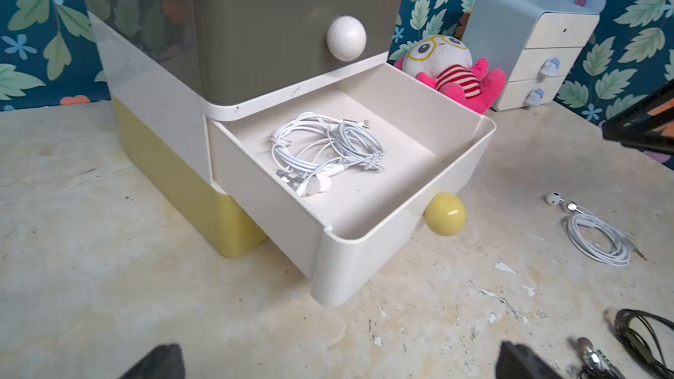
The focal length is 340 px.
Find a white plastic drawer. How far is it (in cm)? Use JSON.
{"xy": [531, 60], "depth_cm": 57.6}
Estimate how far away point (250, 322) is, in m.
0.264
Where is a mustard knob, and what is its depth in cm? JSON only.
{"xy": [444, 215], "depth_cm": 22.5}
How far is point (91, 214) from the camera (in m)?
0.313
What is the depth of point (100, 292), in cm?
26.1
